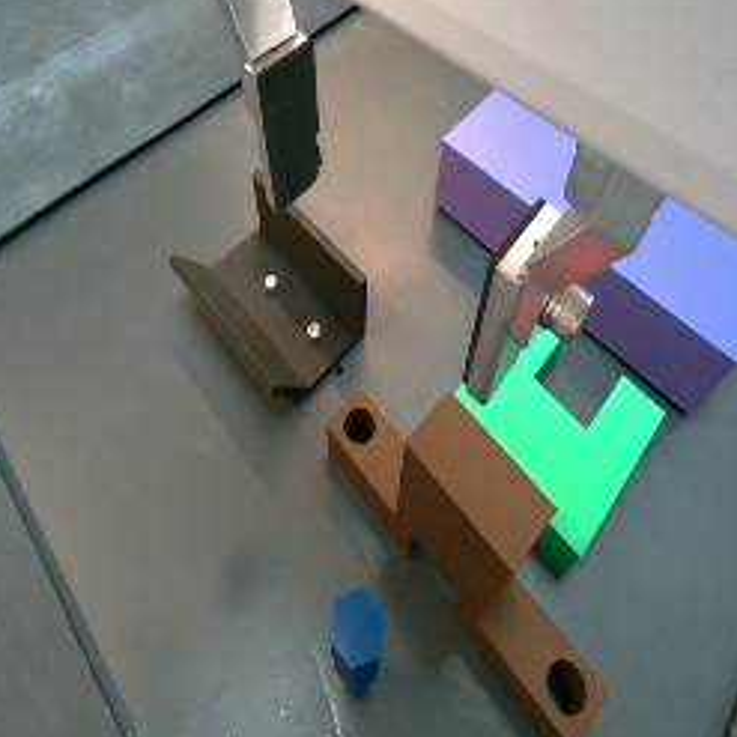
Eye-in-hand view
fixture (x, y)	(276, 305)
